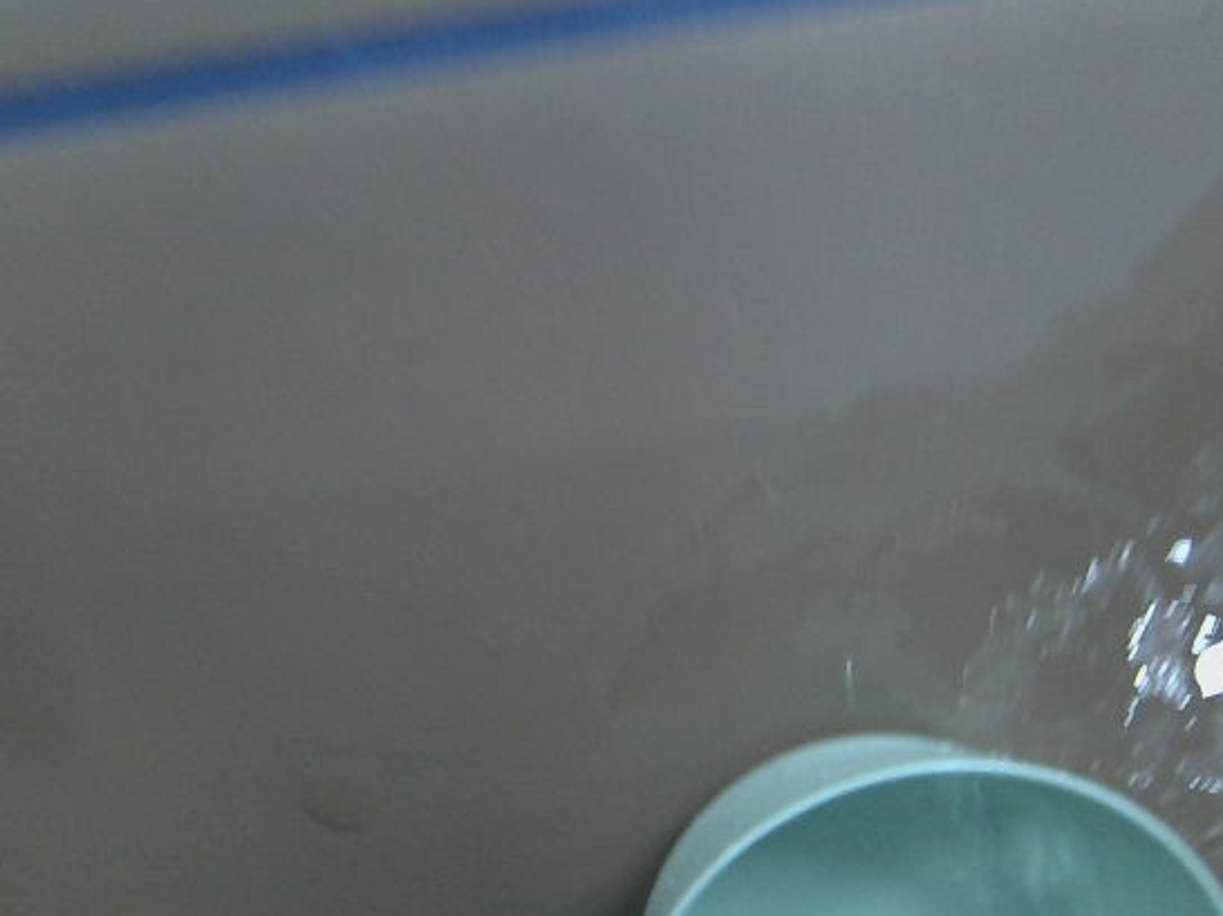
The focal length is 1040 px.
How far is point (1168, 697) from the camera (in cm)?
22.5
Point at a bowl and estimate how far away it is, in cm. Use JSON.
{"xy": [948, 888], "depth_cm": 21.9}
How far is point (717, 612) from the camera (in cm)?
21.4
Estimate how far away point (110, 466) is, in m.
0.204
